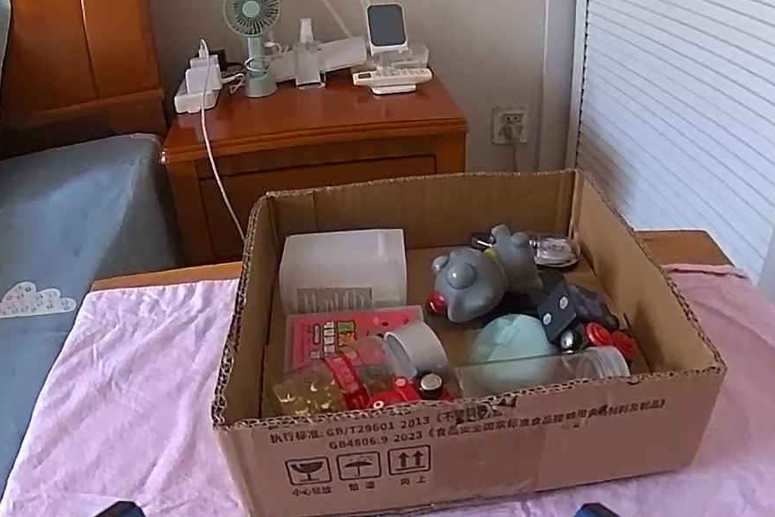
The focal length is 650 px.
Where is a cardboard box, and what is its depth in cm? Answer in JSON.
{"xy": [421, 455], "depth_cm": 30.0}
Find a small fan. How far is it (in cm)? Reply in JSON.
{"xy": [252, 6], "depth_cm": 99.4}
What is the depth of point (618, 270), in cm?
41.6
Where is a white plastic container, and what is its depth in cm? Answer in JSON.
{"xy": [354, 270], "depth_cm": 41.6}
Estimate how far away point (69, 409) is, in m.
0.41
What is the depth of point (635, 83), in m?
1.00
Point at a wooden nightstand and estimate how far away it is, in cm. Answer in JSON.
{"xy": [325, 136], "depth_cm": 93.4}
